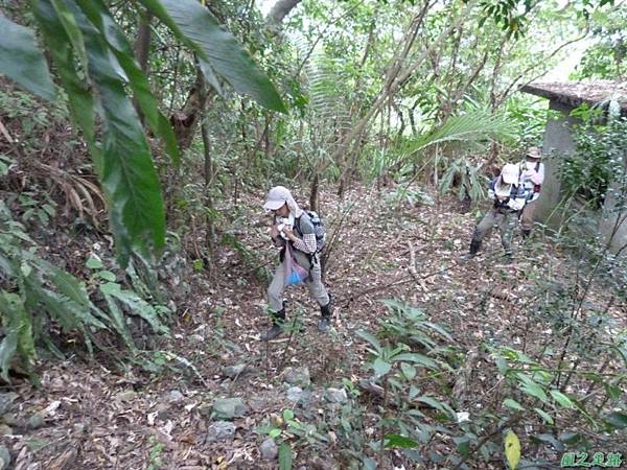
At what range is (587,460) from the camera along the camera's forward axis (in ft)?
6.85

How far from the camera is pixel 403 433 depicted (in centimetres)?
218

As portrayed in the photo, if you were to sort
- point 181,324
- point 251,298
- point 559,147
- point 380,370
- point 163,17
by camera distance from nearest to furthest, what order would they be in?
point 163,17
point 380,370
point 181,324
point 251,298
point 559,147

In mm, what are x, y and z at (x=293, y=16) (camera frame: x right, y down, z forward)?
(-238, -2555, 5828)

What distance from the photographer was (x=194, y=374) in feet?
10.9

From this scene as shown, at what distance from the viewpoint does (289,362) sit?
3.61m

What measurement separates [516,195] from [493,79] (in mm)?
3622

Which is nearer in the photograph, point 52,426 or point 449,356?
point 52,426

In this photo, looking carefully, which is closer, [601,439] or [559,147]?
[601,439]

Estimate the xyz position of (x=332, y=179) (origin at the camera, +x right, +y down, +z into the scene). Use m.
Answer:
(0.25, -0.73, 6.54)

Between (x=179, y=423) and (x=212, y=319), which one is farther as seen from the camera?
(x=212, y=319)

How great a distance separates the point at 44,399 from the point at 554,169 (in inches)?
260

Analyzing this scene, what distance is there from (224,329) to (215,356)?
424 millimetres

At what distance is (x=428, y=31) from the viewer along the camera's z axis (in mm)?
7035

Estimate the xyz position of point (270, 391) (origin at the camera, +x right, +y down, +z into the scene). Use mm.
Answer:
(-273, 983, 3143)

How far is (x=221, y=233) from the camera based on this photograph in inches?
193

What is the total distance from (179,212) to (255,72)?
12.4ft

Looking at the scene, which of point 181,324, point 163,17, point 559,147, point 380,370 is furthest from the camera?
point 559,147

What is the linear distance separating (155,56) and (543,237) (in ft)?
11.1

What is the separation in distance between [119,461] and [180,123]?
8.85 ft

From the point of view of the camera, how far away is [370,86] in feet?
23.7

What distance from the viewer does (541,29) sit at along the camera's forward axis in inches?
355

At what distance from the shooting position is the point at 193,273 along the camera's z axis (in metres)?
4.41
